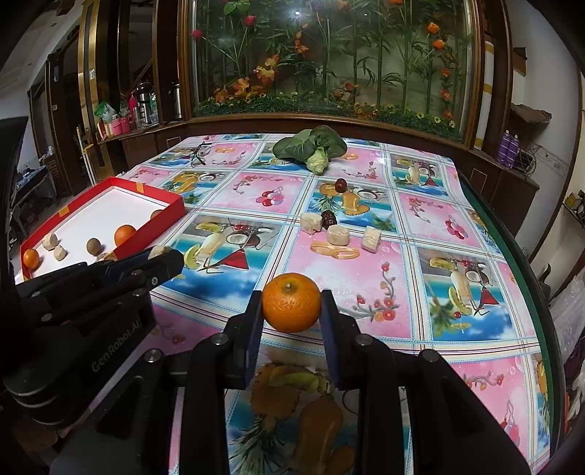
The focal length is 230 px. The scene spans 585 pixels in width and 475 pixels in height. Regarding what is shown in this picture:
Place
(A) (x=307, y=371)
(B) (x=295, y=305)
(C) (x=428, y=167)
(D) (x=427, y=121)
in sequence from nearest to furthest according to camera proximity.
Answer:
1. (B) (x=295, y=305)
2. (A) (x=307, y=371)
3. (C) (x=428, y=167)
4. (D) (x=427, y=121)

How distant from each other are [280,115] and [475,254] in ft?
3.72

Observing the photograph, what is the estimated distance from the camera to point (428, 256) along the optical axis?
0.22 metres

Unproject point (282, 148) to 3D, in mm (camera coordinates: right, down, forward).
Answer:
(-14, -181, 413)

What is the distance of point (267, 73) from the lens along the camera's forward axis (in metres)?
0.97

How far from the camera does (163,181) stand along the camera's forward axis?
0.39 meters

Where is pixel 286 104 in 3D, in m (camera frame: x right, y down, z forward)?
(-0.017, -0.774, 1.106)

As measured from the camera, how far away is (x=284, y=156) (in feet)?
1.41

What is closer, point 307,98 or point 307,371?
point 307,371

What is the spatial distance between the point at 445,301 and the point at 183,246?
284mm

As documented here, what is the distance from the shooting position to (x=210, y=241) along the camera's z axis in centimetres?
24.3

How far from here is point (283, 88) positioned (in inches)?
41.83

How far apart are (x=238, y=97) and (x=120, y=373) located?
1.38 meters

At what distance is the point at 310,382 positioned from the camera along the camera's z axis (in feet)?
0.43

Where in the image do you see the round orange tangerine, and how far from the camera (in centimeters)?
[291, 302], 9.7 centimeters

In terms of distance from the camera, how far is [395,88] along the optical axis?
92.4 cm

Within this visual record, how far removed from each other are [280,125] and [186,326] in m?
1.19

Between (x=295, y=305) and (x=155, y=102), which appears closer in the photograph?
(x=295, y=305)
